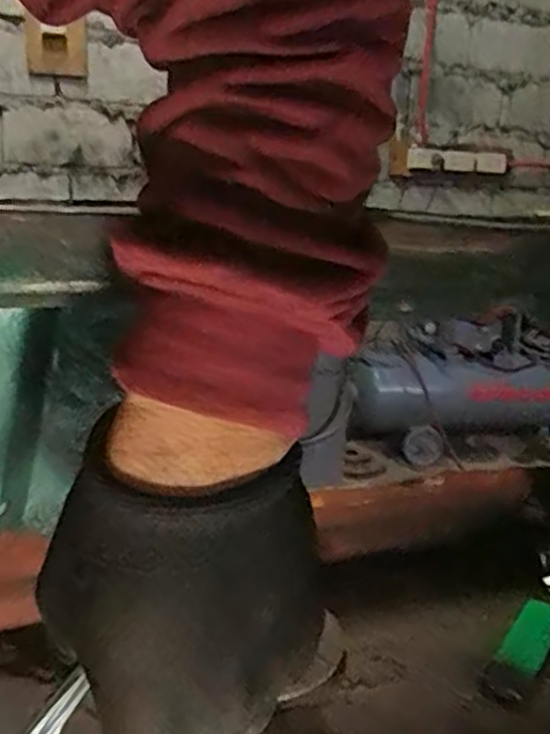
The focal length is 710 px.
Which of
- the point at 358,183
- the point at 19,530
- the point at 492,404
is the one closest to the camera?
the point at 358,183

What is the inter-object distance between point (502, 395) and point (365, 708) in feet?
0.859

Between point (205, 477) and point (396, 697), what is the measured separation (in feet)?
0.725

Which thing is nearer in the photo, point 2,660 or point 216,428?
point 216,428

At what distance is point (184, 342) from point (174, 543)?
0.062 m

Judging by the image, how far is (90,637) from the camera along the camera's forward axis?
0.229 meters

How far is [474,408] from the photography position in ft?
1.816

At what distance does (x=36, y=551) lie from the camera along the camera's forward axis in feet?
1.361

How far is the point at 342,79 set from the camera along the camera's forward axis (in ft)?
0.845

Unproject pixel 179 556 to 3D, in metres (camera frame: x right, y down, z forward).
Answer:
(-0.029, 0.058, 0.221)

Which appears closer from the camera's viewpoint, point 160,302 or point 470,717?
point 160,302

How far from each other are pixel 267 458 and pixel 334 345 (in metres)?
0.054

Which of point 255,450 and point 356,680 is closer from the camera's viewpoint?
point 255,450

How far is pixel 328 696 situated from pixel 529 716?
102 mm

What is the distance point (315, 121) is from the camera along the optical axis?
250 mm

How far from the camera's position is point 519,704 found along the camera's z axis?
0.371 metres

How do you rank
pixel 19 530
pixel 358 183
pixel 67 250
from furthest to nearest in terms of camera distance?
1. pixel 19 530
2. pixel 67 250
3. pixel 358 183

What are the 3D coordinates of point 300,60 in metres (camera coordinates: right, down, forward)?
(0.009, -0.109, 0.248)

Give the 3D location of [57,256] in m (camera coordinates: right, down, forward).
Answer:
(-0.087, -0.044, 0.284)

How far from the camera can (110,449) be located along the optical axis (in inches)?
9.16

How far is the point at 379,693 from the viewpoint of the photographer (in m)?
0.378

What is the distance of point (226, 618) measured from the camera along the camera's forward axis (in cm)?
23.0

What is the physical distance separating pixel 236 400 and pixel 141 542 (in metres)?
0.053
